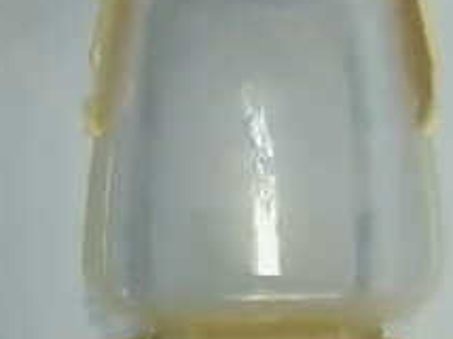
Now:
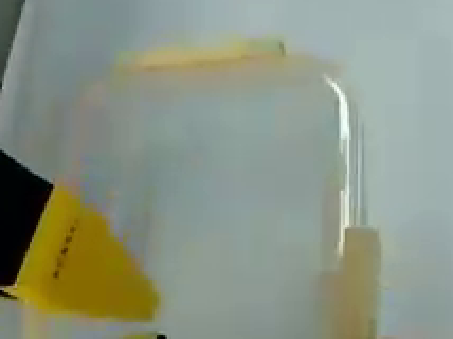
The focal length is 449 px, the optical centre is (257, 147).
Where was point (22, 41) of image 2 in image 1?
out of view
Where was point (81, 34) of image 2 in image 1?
out of view
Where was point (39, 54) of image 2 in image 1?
out of view
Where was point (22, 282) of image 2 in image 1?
moved
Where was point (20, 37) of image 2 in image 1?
out of view
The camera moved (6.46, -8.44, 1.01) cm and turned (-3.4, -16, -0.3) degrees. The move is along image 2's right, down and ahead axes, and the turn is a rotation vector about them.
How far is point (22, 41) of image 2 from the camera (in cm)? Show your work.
In image 1: out of view, so can't triangulate
Depth by eye: about 28.0 cm
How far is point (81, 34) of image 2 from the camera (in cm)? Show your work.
In image 1: out of view, so can't triangulate
Depth by eye: about 26.5 cm
